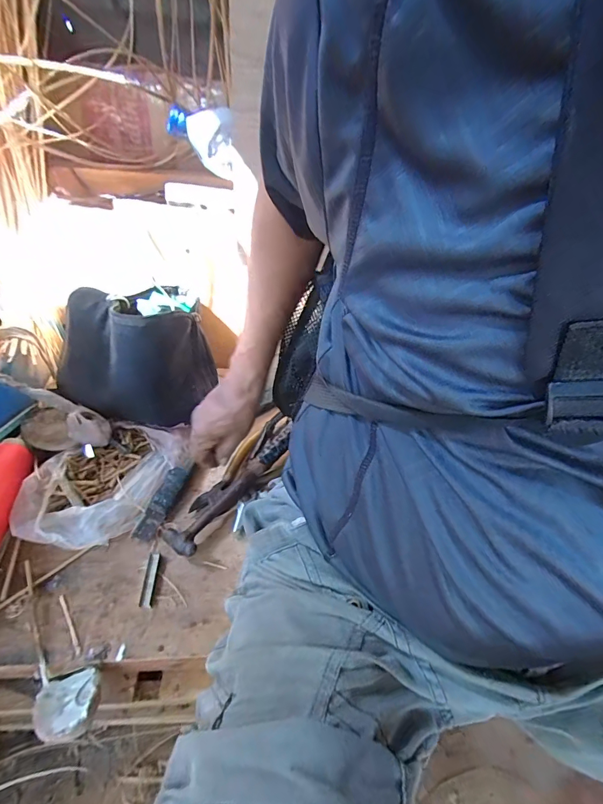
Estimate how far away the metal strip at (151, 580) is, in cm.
41.1
